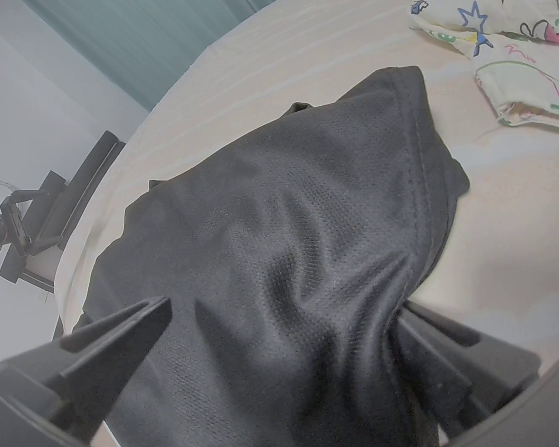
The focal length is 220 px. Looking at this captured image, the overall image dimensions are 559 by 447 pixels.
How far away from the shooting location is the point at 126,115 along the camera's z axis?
5.742 feet

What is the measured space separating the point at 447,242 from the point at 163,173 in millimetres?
326

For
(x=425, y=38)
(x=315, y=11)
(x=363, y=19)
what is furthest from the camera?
(x=315, y=11)

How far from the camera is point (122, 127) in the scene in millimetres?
1734

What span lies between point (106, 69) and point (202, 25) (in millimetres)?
1232

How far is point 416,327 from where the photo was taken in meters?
0.062

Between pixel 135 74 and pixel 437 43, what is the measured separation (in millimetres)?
2368

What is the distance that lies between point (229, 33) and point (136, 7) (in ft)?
3.285

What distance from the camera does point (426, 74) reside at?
0.114m

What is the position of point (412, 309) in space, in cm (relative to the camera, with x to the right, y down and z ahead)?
(4.7, 3.2, 7.0)

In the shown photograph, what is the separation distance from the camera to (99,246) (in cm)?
32.1

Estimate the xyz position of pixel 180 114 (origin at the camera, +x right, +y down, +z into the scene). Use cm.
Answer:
(-21.9, -23.8, 41.2)

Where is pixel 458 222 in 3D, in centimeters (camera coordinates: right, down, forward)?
(7.6, 0.2, 7.9)

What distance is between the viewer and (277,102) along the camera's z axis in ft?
0.654

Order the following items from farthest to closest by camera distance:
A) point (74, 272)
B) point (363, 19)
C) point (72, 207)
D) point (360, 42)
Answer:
1. point (72, 207)
2. point (74, 272)
3. point (363, 19)
4. point (360, 42)

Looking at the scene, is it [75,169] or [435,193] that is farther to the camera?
[75,169]

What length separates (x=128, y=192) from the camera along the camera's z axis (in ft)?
1.166

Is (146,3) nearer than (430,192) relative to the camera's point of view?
No

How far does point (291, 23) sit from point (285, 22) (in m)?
0.054

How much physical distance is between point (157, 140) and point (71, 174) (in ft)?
6.770

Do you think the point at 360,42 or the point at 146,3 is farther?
the point at 146,3

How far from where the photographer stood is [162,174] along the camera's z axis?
0.286 m

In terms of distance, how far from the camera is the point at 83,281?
0.982 ft
